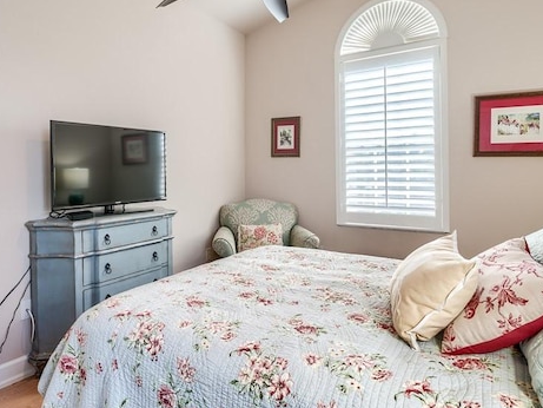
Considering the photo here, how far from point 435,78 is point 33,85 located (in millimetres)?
3144

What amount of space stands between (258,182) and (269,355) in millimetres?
3235

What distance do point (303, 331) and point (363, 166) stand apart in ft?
8.76

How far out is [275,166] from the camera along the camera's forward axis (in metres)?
4.24

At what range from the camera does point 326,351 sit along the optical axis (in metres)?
1.23

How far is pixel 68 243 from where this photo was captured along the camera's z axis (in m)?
2.22

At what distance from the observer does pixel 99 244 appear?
2.31 metres

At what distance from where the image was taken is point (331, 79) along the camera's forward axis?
383 centimetres

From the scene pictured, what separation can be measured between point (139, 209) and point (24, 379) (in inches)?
53.5

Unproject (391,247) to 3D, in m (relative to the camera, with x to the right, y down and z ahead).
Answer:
(1.10, 0.39, 3.72)

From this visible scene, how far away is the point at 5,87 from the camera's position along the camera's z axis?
2.15 m

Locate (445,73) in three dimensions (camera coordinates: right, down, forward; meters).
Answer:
(1.47, -1.11, 3.34)

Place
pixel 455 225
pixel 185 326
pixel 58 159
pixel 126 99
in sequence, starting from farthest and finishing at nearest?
pixel 455 225 → pixel 126 99 → pixel 58 159 → pixel 185 326

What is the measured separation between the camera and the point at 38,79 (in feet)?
7.60

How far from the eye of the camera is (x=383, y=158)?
369cm

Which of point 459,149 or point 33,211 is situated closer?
point 33,211

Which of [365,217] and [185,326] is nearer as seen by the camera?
[185,326]

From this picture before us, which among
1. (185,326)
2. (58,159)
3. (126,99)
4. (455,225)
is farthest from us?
(455,225)

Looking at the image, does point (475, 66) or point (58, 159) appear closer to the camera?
point (58, 159)

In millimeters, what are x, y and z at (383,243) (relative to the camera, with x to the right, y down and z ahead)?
(1031, 358, 3746)

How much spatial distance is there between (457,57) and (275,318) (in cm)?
290

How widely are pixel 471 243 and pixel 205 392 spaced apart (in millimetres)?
2896

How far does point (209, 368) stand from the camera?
1.23 m
